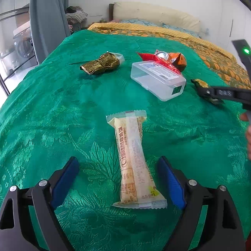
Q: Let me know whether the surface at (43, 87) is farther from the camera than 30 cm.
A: No
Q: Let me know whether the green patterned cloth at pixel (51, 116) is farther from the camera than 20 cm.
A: No
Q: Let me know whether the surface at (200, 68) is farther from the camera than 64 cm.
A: No
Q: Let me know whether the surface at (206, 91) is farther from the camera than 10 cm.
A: Yes
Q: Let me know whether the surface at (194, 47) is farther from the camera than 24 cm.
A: Yes
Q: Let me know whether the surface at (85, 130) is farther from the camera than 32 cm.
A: No
